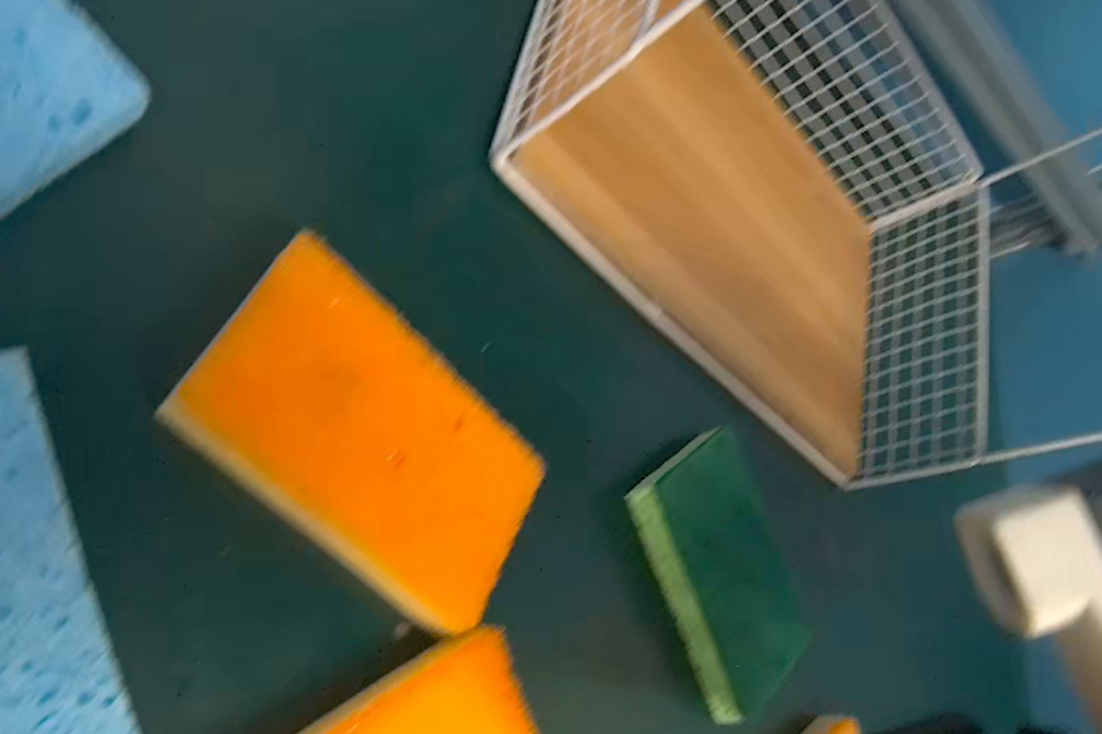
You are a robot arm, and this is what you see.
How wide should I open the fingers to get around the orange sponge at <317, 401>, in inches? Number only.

2.8

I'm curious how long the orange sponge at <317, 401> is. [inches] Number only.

4.5

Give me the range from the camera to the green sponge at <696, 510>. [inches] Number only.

12.8

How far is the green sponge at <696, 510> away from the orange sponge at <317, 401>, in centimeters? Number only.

18.0

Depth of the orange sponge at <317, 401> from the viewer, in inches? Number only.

8.6

